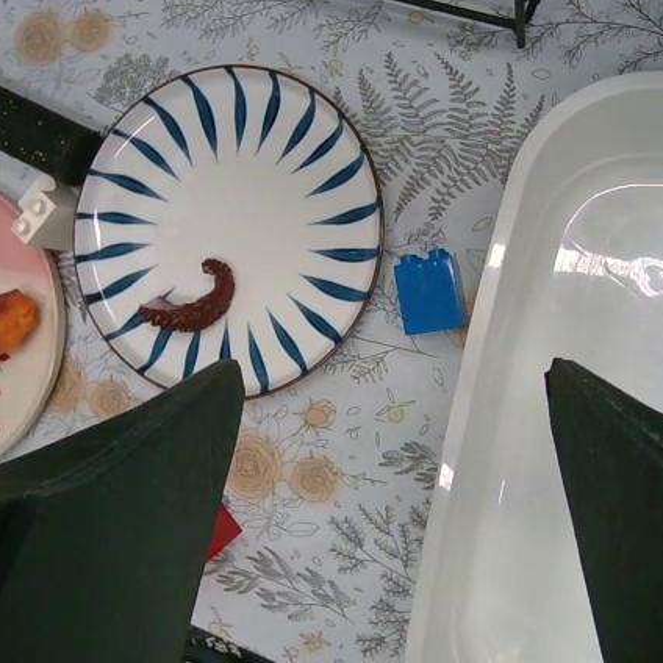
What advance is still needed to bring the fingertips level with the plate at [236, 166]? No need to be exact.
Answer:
22 centimetres
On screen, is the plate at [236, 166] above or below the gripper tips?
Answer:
Above
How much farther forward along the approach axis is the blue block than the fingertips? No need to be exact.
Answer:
13 centimetres
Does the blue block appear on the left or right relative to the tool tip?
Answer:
Right
